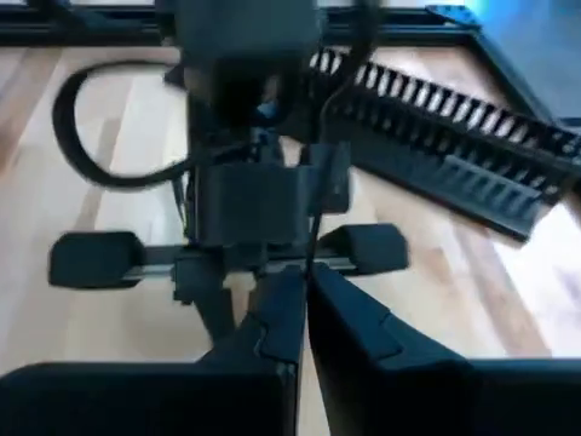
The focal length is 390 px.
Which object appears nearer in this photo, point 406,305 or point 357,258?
point 357,258

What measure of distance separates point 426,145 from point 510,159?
0.072 m

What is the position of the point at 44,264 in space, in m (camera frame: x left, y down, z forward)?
(0.180, 0.034, 0.281)

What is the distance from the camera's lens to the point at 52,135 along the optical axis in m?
0.367

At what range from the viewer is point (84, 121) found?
0.382 m

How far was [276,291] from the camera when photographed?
8.5 centimetres

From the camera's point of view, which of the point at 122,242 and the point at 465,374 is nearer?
the point at 465,374

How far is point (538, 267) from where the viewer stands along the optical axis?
0.309 m

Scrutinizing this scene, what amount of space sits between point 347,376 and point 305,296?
0.020 metres

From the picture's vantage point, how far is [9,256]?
0.283 meters

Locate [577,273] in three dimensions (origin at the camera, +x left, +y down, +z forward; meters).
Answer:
(-0.222, 0.043, 0.307)

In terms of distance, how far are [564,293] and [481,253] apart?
0.063 meters

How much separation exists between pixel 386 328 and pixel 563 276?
1.001ft

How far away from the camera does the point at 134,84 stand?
1.396ft

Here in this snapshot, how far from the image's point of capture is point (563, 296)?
0.294m

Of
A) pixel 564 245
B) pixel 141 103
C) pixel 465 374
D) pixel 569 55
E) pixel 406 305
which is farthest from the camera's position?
pixel 569 55

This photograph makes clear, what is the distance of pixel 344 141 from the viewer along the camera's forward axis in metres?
0.380

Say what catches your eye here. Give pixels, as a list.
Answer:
- thin black strand (310, 247)
